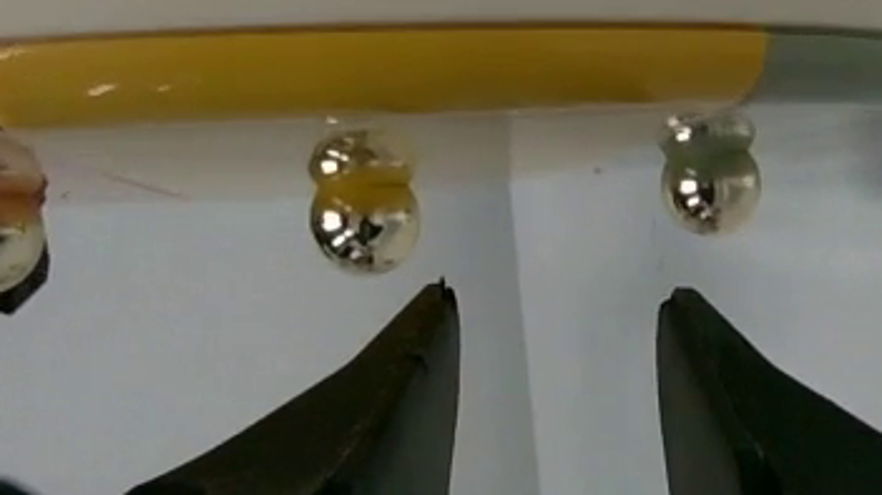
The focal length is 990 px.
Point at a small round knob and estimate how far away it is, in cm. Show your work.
Location: (712, 184)
Opposite edges: (662, 174), (760, 174)
Span in the image = 760 - 662 = 98 px
Actual span ≈ 2.2 cm
Depth = focal length × actual span / span in the image = 990 × 2.2 / 98 = 22.2 cm
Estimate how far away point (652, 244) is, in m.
0.459
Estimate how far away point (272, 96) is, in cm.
10.0
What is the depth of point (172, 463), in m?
0.799
